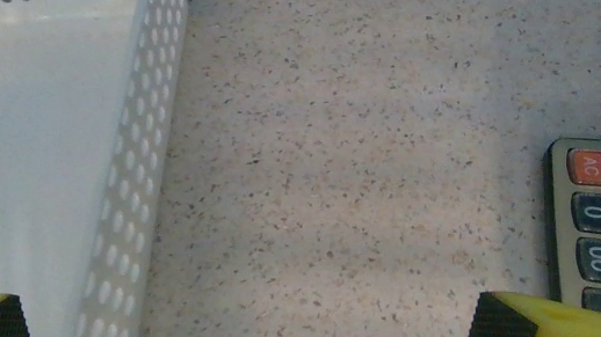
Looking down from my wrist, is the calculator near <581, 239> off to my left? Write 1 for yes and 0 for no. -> 0
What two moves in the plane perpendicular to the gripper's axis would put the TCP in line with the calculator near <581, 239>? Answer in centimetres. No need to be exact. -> right by 15, then down by 5
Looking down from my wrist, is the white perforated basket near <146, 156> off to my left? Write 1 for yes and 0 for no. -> 1
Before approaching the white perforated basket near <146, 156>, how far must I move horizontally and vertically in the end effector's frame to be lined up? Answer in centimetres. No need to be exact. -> left by 5, then down by 3
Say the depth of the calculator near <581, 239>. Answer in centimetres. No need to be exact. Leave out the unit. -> 19
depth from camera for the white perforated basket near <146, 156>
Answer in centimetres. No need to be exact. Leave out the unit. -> 22
